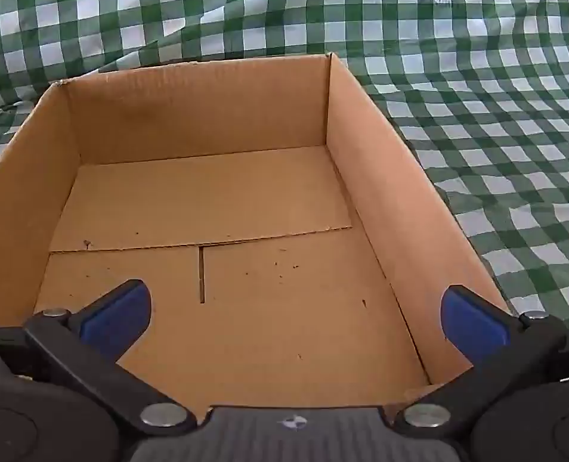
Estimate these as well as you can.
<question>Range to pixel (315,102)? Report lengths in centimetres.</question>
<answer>roughly 42.5cm</answer>
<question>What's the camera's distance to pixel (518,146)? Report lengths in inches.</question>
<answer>roughly 19.8in</answer>
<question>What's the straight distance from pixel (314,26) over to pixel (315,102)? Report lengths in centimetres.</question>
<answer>roughly 24.2cm</answer>
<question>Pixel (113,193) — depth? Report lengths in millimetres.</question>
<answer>roughly 405mm</answer>
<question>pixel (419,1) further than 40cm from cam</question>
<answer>yes</answer>
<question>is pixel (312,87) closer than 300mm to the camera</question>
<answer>no</answer>
